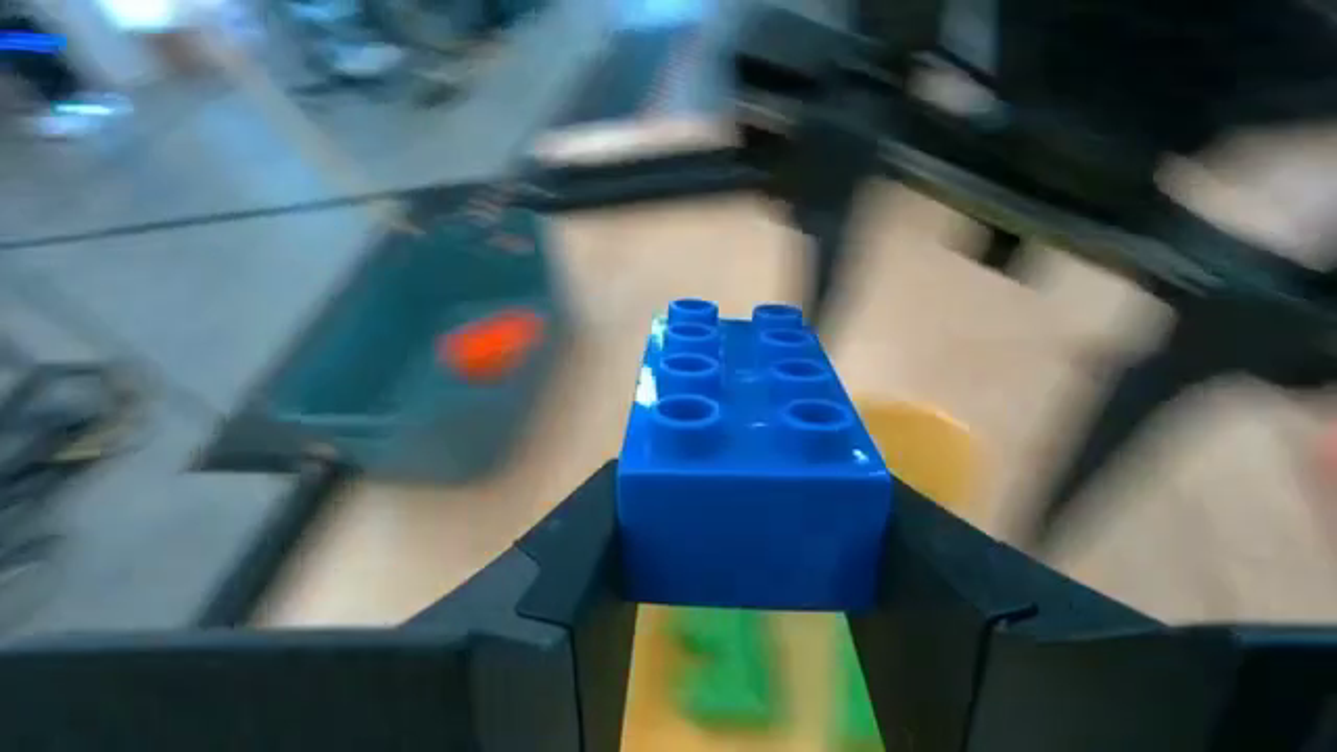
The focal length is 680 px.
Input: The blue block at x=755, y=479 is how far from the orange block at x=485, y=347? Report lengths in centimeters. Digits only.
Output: 43.6
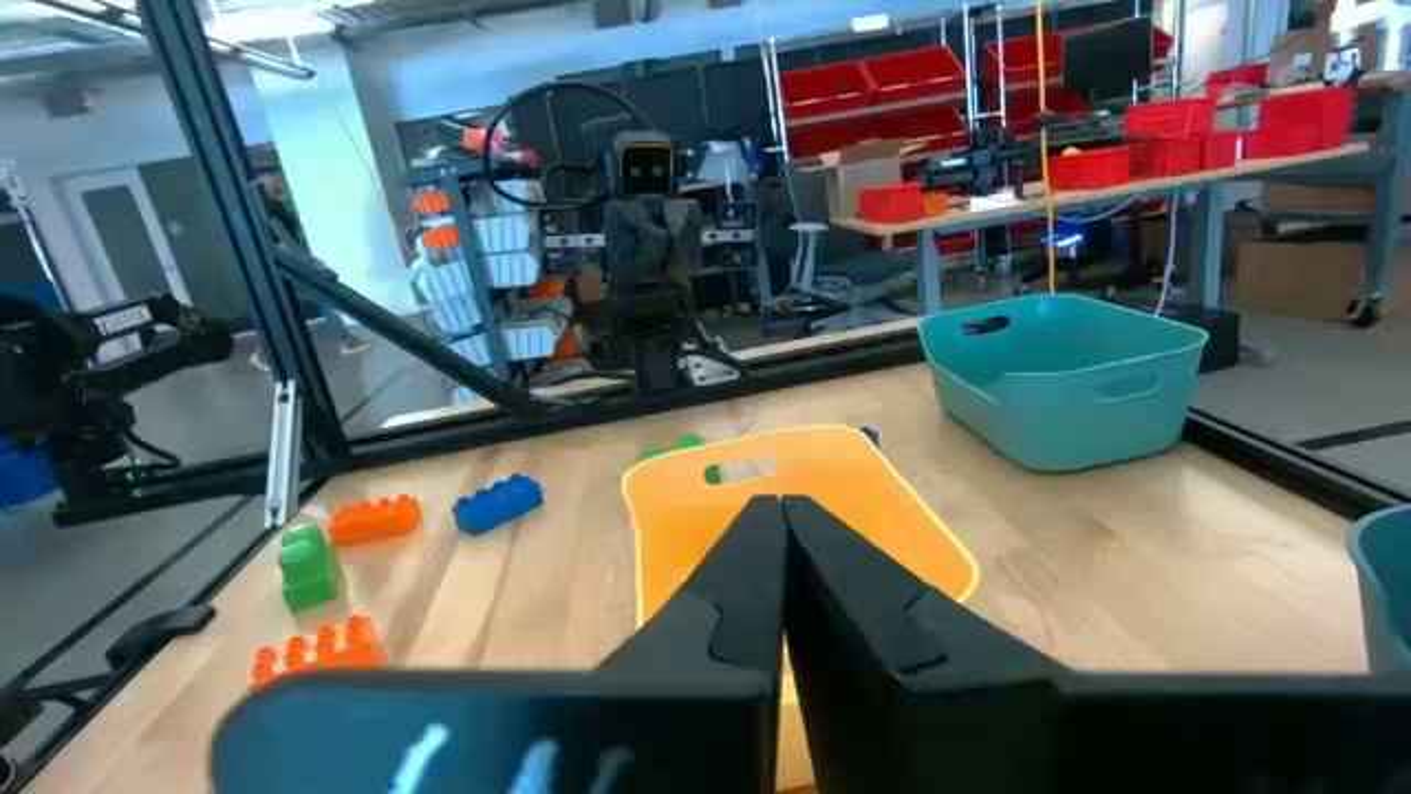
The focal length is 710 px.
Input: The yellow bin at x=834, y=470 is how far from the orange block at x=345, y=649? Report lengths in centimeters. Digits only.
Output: 29.0
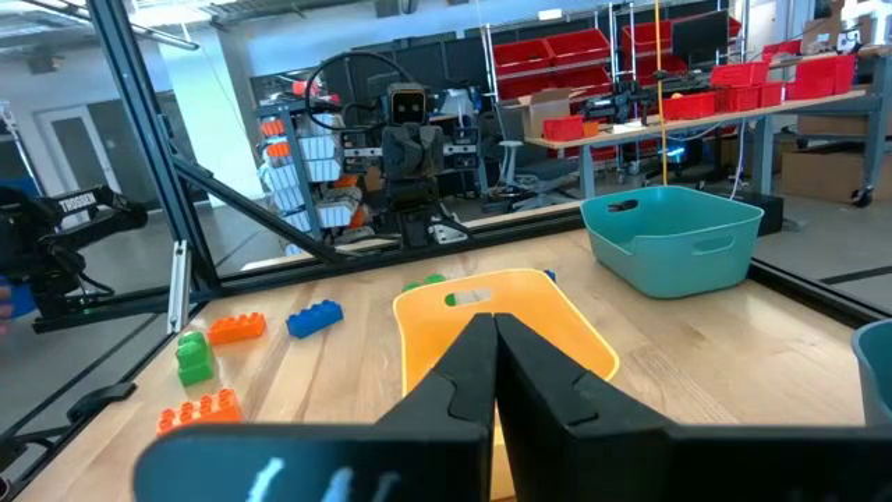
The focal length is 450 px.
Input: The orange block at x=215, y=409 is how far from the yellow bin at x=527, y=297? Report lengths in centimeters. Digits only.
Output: 29.2
